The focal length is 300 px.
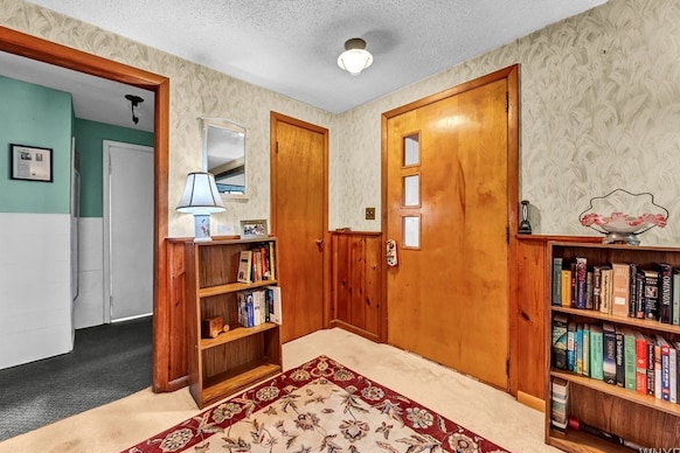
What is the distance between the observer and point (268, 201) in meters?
2.70

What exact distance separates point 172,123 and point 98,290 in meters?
2.51

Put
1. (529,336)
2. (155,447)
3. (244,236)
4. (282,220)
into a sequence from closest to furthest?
(155,447), (529,336), (244,236), (282,220)

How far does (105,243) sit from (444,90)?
13.1 feet

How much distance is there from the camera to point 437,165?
2.44 meters

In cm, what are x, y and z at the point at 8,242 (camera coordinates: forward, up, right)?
(241, -13, -276)

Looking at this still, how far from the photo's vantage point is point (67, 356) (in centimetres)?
260

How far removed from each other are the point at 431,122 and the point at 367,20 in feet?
3.25

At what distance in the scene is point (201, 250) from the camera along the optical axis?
7.18 ft

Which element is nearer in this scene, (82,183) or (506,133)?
(506,133)

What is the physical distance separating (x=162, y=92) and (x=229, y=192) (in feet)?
2.76

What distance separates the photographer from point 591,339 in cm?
158

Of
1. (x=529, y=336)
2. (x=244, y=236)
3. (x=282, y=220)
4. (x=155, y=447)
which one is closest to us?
(x=155, y=447)

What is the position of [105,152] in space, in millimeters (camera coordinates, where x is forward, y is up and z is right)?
(3440, 885, -2785)

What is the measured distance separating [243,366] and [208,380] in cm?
28

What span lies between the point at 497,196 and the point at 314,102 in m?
1.94

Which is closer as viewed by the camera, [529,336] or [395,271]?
[529,336]

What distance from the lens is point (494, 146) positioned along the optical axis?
212cm

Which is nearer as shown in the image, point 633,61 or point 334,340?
point 633,61

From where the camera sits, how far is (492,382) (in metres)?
2.18

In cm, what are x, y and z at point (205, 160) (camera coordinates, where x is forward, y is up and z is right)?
(228, 52, -106)

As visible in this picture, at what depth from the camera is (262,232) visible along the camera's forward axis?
8.21 feet

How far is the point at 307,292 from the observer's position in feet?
10.2
